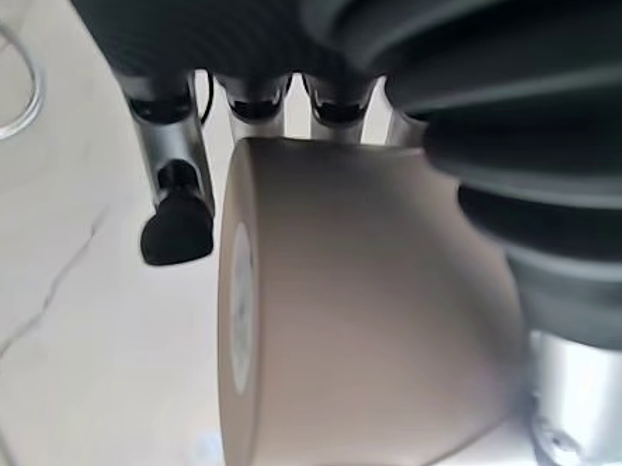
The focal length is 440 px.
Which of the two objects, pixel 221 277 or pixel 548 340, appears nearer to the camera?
pixel 548 340

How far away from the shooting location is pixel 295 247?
0.301ft

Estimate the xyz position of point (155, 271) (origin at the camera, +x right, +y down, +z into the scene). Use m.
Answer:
(-0.272, 0.069, 0.776)

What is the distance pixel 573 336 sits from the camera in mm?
71

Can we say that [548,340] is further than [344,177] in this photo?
No

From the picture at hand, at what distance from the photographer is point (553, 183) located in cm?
5.8

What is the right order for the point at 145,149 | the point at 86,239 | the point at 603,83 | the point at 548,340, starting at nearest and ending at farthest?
1. the point at 603,83
2. the point at 548,340
3. the point at 145,149
4. the point at 86,239

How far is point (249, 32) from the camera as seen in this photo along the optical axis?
7.9cm

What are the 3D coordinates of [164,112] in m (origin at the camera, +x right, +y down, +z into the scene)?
(-0.035, -0.028, 0.113)

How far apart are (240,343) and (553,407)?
6.9 cm

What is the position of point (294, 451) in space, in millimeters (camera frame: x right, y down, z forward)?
(-4, 47, 89)

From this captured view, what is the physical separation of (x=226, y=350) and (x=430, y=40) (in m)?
0.093

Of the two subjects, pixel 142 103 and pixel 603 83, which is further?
pixel 142 103

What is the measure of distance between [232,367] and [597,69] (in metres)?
0.098

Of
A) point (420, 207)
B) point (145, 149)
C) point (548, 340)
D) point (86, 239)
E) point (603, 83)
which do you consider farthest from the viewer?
point (86, 239)

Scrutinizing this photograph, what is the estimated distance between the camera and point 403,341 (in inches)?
3.60

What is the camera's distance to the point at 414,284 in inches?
3.65

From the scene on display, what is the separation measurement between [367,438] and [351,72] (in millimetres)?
77

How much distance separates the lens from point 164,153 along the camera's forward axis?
4.67 inches

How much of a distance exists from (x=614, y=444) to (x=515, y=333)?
2.7cm

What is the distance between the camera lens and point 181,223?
0.369 feet

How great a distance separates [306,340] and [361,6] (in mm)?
59

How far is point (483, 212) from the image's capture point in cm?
7.3
